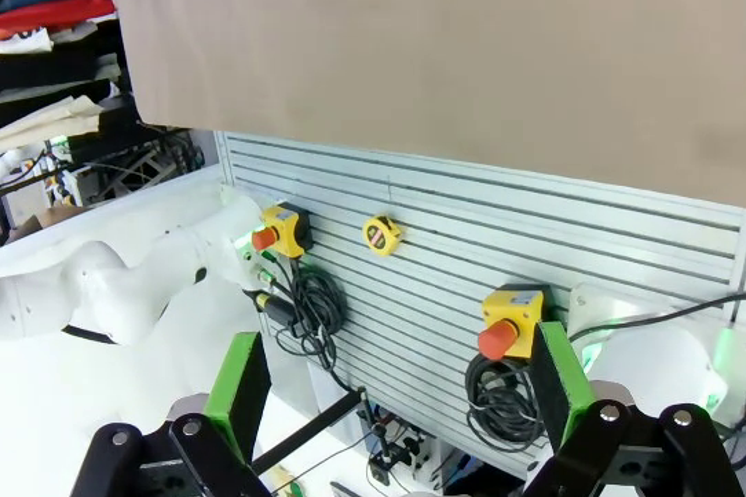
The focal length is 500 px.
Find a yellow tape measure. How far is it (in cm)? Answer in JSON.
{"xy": [383, 234], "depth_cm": 74.8}
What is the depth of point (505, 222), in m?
0.609
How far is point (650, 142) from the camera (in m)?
0.324
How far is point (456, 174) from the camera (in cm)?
63.7
